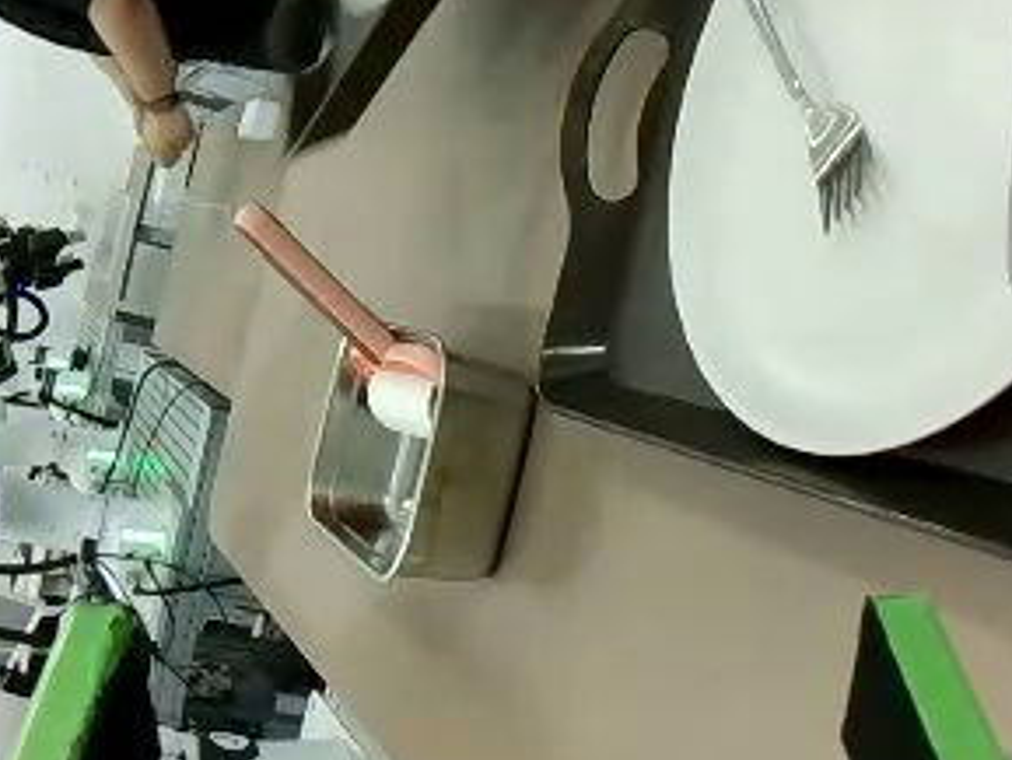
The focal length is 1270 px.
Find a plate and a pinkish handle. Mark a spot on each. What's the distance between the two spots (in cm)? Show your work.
Plate: at (849, 341), depth ≈ 41.8 cm
Pinkish handle: at (257, 218), depth ≈ 65.4 cm
Offset across the image ≈ 25.5 cm
Depth offset = 65.4 - 41.8 = 23.6 cm
Straight-line distance = √(offset across the image² + depth offset²) = √(25.5² + 23.6²) = 34.7 cm
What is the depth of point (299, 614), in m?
0.899
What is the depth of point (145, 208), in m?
4.099
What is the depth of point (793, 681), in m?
0.418
